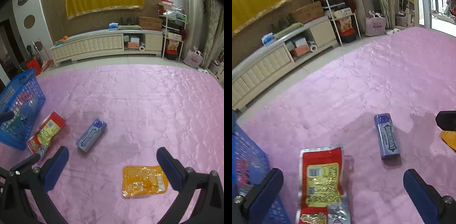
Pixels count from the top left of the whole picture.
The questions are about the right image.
Q: gripper aperture needed for the blue gum pack @ (387, 140)? Tell me briefly.
A: Close to 2.6 cm.
Q: Distance of the blue gum pack @ (387, 140) from the lens? Answer in a sentence.
A: I'd say 21.0 cm.
